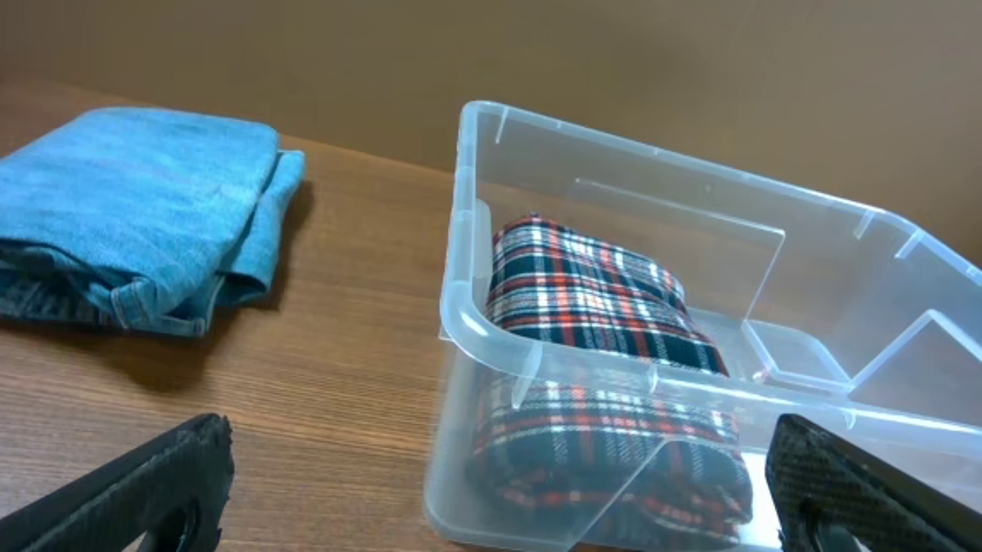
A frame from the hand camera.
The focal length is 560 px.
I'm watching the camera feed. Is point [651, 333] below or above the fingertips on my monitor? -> above
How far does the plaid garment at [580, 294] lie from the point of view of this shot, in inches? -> approx. 13.4in
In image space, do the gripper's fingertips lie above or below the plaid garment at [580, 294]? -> below
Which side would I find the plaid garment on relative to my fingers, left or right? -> right
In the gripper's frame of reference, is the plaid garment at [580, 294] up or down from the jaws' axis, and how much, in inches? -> 4.1in down
